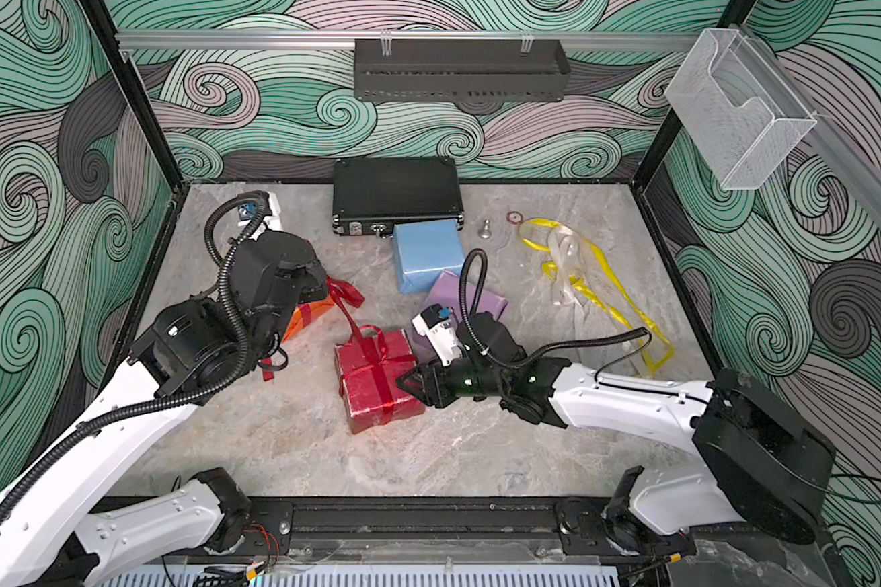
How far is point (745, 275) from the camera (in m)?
0.931
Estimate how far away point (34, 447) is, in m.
0.778
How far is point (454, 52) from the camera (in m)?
0.975
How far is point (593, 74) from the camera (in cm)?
105.6
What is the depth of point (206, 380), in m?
0.419
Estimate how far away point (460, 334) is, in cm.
67.9
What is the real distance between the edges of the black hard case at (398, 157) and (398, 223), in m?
0.202
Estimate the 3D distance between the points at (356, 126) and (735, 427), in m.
0.919
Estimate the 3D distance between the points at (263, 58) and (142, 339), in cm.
74.8
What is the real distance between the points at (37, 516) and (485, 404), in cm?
68.0
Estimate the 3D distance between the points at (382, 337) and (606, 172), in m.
0.782
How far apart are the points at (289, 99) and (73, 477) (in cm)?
87.1
